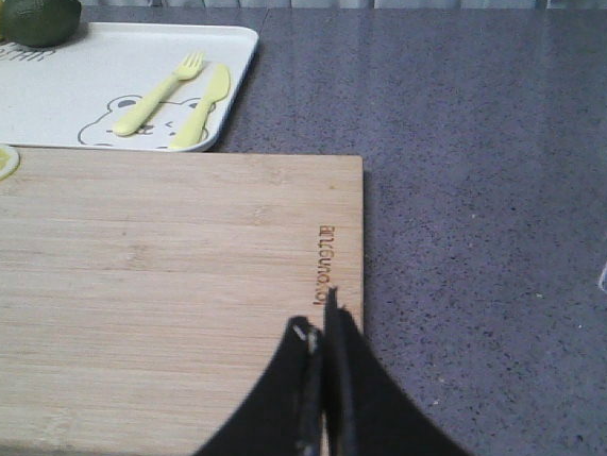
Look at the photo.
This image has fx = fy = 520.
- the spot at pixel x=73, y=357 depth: 28.2 cm.
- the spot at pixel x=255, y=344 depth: 28.3 cm.
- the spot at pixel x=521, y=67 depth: 55.8 cm.
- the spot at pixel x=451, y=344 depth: 29.9 cm.
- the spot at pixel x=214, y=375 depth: 27.1 cm.
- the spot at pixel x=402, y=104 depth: 50.5 cm.
